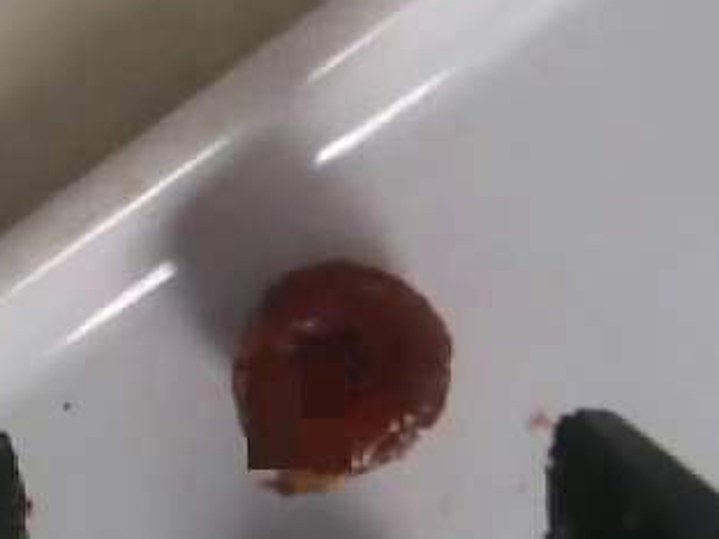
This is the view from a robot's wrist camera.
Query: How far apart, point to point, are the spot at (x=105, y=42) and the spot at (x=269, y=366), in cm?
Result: My estimate is 4.5 cm.
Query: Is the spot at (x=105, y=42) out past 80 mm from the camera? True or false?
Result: true
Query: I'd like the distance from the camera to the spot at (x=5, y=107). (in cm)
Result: Roughly 13.9 cm.
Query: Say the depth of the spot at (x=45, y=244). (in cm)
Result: Approximately 13.5 cm.
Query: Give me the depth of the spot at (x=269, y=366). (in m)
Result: Looks like 0.134 m.
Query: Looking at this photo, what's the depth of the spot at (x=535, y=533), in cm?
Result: That's 16.1 cm.
